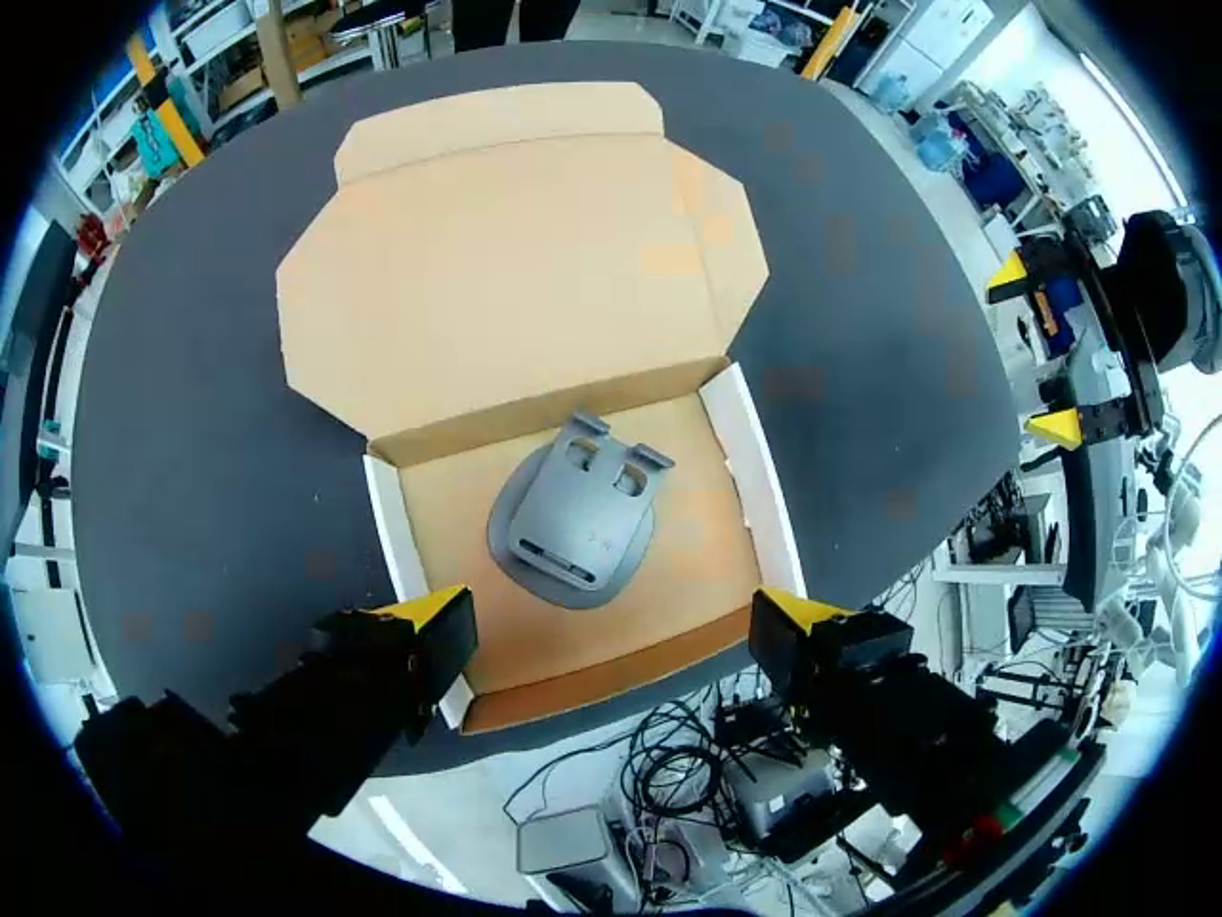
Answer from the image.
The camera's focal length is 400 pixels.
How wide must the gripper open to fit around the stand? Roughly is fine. Around 0.08m.
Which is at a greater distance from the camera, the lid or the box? The box.
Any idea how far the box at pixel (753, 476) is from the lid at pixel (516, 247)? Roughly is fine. Around 0.17m.
